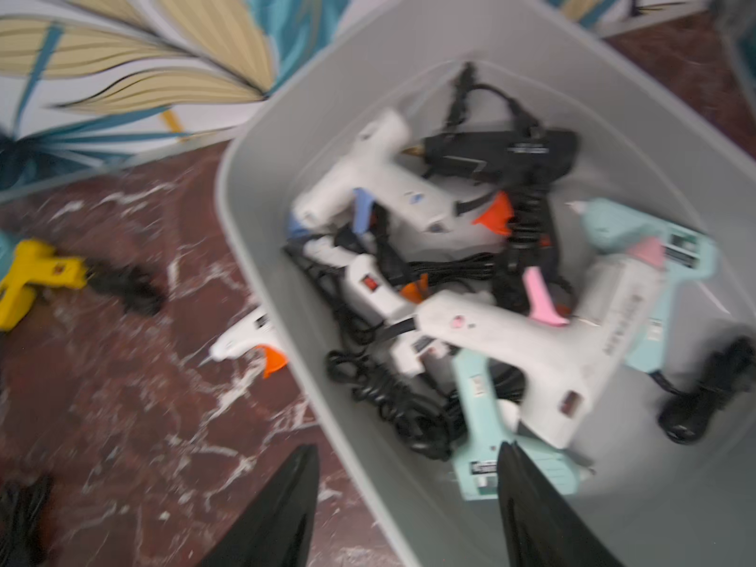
Query: In the direction the gripper is pointing, how far off is the storage box located at (672, 124)?
Result: 0.196 m
Query: Does the storage box located at (672, 124) appear on the left or right relative to the tool tip?
Result: Right
Query: In this camera frame, is the storage box located at (672, 124) above or below where the gripper is pointing, i.e. should it move up or down?
Result: Up
